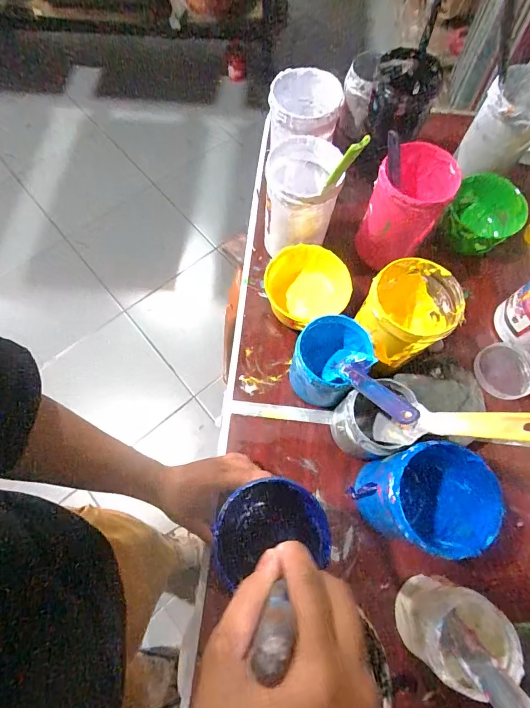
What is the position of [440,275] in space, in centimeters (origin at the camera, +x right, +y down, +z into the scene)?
(19.5, -8.8, 42.3)

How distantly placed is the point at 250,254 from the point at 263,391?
226 mm

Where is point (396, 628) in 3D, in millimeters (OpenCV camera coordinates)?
(145, 301, 418)

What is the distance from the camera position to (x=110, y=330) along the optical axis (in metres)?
1.300

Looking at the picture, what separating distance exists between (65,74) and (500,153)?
6.818ft

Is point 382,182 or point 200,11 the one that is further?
point 200,11

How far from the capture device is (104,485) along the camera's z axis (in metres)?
0.387

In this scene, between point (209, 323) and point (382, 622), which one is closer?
point (382, 622)

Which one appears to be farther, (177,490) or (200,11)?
(200,11)

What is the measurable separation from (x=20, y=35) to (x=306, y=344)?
2084 mm

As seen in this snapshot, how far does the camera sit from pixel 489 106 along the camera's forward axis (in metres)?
0.542

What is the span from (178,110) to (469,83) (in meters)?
1.171

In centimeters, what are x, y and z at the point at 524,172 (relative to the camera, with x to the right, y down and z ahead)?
(45.7, -31.9, 66.9)

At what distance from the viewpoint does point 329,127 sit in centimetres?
52.1

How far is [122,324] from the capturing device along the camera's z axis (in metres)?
1.305

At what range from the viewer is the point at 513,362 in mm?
540

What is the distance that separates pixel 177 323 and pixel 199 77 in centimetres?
120.8

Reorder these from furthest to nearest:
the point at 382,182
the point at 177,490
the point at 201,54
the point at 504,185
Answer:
the point at 201,54 > the point at 504,185 > the point at 382,182 > the point at 177,490

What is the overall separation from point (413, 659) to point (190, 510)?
28.7cm

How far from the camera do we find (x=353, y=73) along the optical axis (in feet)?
2.021

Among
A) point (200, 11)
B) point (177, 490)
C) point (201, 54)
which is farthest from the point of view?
point (201, 54)

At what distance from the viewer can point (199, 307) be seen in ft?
5.479

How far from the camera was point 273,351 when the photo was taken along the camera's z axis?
0.534 meters
